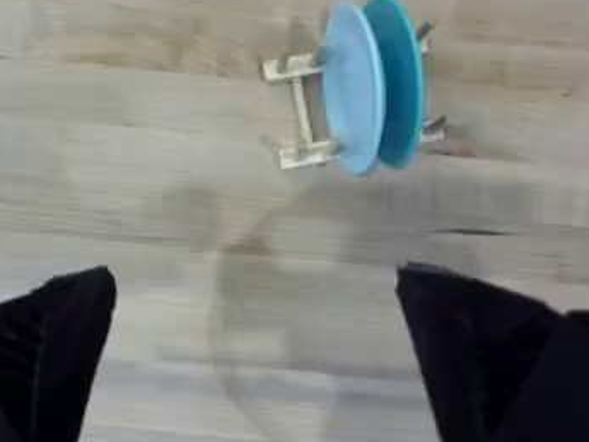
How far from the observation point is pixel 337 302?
492 mm

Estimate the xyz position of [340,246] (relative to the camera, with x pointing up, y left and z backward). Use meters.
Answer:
(-0.020, -0.035, -0.493)

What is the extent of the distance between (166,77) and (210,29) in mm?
51

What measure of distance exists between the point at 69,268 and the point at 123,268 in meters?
0.04

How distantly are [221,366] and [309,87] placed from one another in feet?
0.75

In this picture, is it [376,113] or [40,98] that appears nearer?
[376,113]

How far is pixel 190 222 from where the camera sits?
486 mm

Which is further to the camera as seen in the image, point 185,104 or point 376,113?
point 185,104

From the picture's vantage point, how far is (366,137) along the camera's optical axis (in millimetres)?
407

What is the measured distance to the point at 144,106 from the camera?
1.592 feet

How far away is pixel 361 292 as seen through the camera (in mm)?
494

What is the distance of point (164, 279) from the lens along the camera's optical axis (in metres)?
0.48

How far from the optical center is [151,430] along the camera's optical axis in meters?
0.48

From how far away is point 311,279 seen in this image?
19.34 inches

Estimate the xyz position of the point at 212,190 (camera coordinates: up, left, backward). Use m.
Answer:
(0.024, 0.065, -0.488)

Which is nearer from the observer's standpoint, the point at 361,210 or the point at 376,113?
the point at 376,113

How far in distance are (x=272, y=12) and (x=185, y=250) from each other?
198 millimetres

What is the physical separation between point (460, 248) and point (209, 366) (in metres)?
0.22

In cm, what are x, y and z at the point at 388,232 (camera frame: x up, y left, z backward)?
(-1.0, -7.3, -49.6)

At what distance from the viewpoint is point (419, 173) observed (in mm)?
498

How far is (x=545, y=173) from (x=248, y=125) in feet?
0.77
